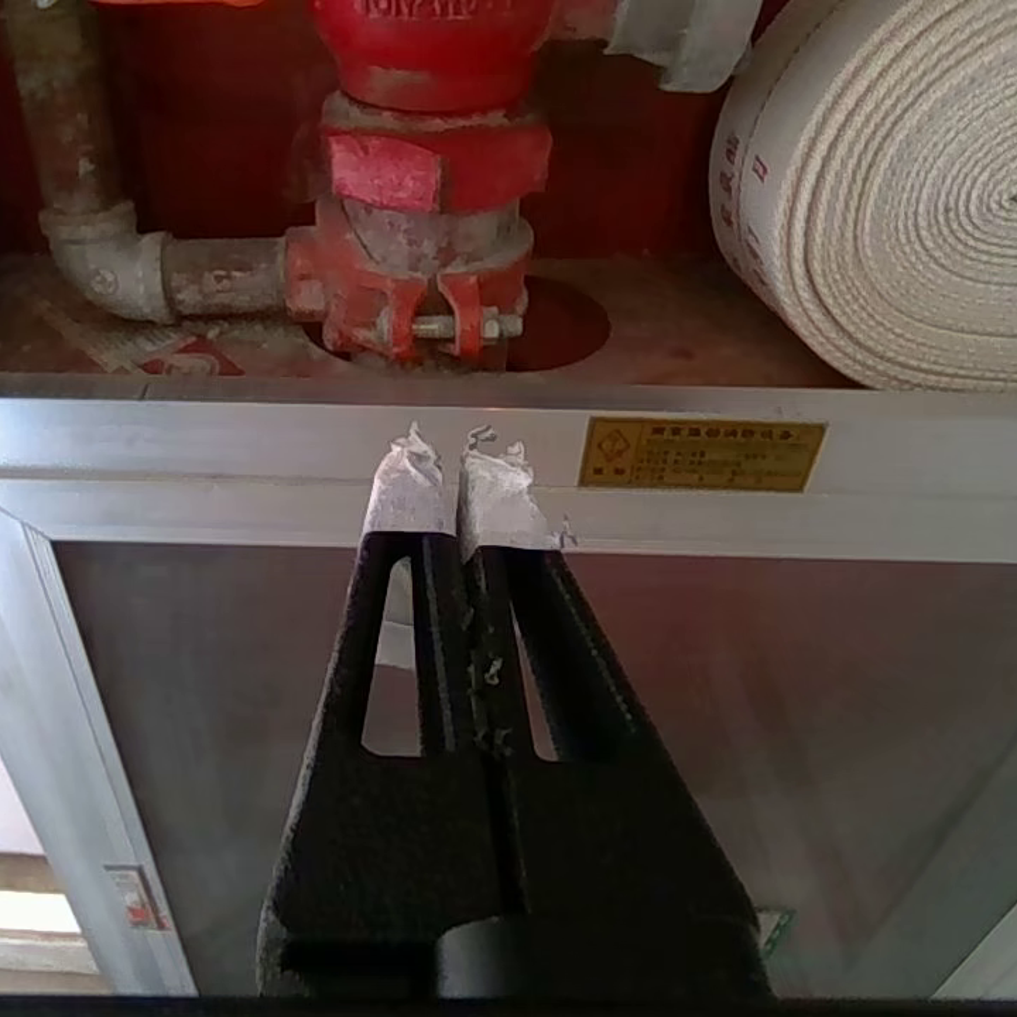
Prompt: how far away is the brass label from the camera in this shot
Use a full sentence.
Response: The brass label is at a depth of 35.9 cm.

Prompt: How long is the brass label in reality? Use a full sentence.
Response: The longest side of the brass label is approximately 9.1 cm.

